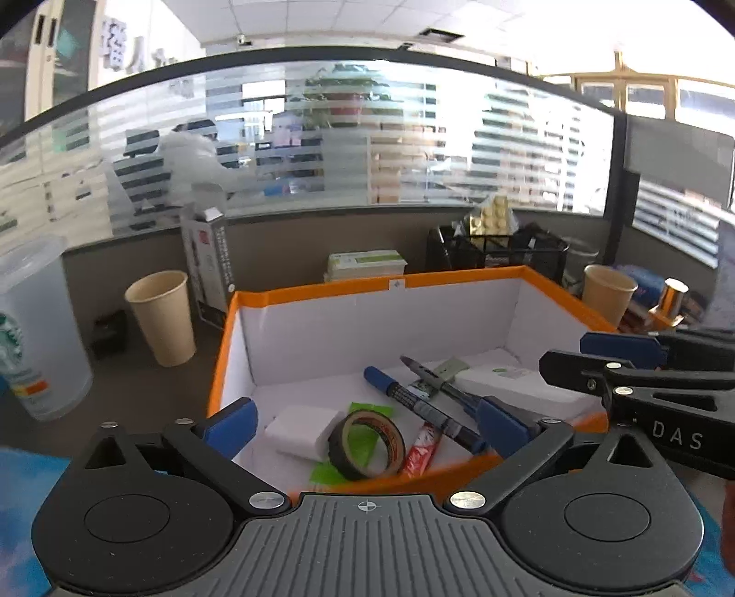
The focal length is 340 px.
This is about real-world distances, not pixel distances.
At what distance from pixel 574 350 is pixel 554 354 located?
0.12 m

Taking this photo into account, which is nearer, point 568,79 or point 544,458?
point 544,458

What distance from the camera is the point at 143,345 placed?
379 millimetres

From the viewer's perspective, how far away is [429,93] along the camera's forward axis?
37.8cm

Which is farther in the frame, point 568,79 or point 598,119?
point 568,79

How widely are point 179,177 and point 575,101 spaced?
0.61 metres

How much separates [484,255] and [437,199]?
0.13 metres

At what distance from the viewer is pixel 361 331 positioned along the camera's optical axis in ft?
1.04

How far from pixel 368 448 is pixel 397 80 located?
42.0 centimetres

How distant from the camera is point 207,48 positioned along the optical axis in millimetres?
3100

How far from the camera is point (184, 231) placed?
36.6cm

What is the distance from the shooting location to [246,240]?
0.42 meters

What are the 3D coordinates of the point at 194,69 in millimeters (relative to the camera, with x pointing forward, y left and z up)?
(296, 214, 303)

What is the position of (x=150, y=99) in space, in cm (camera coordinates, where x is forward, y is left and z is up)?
(29.9, 27.4, 27.3)

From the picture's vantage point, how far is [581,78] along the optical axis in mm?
3105

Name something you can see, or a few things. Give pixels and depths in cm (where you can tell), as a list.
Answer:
- black pen (434,380): 30.4 cm
- green packet (363,409)
- black mesh basket (496,256)
- blue-capped marker (414,404): 28.0 cm
- green-white carton (368,263): 42.6 cm
- orange-rimmed white box (322,293): 28.7 cm

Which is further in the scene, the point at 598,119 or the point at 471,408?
the point at 598,119

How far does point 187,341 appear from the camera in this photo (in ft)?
1.16
